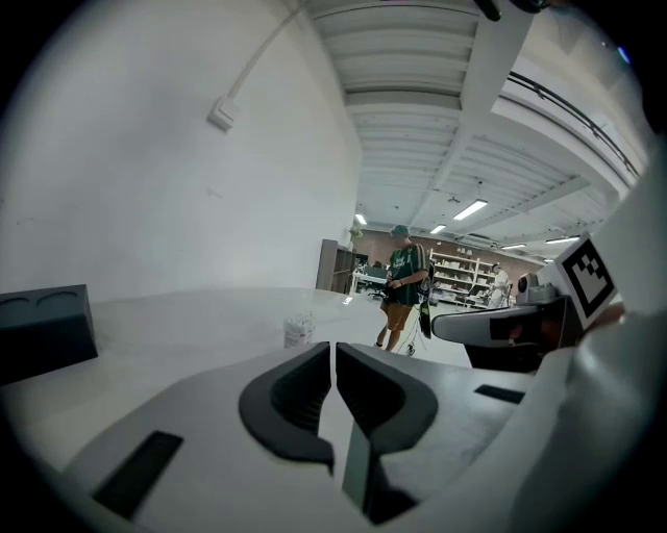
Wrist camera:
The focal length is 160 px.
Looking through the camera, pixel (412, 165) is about 2.235 metres away.
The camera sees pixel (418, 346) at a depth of 2.210 metres.
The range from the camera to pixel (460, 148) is 1.358 metres.
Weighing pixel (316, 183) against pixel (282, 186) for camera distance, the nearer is pixel (282, 186).
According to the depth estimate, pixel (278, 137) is 0.591 metres from the camera.
